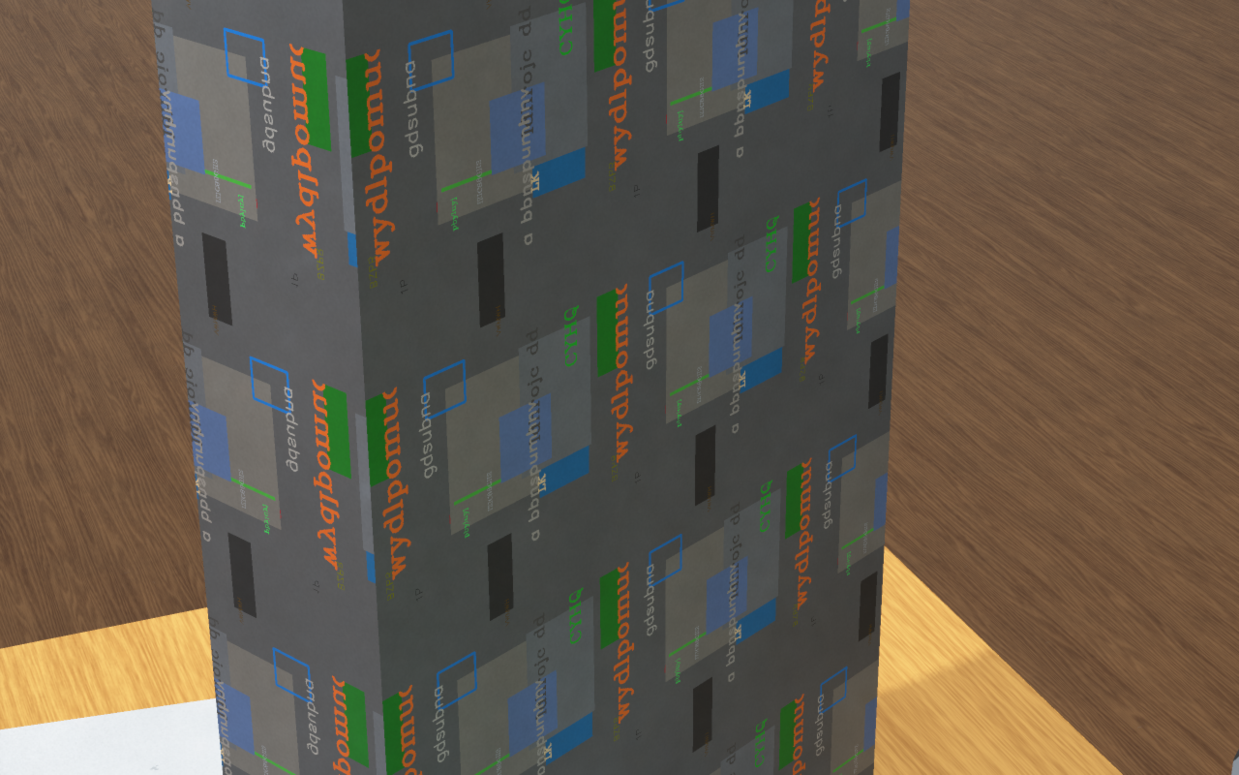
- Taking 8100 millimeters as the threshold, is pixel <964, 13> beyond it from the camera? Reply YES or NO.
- NO.
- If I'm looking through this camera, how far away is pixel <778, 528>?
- Approx. 608 millimeters.
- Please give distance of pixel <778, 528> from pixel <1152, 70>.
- Approx. 3884 millimeters.
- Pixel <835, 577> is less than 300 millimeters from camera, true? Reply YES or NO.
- NO.
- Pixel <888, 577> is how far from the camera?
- Approx. 826 millimeters.
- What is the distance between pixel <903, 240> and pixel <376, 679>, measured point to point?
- Approx. 3131 millimeters.
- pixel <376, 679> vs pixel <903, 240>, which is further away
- Pixel <903, 240>.
